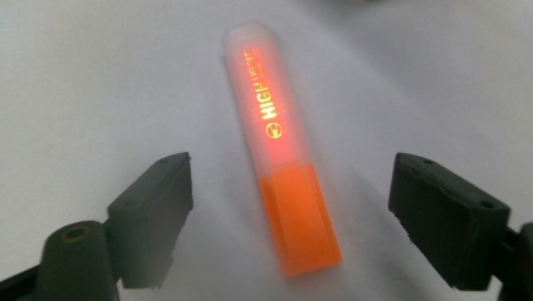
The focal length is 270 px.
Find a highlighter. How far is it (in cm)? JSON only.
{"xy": [306, 243], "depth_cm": 10.3}
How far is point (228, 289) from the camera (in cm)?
11.3
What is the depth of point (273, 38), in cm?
14.9
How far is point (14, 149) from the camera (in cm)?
14.0
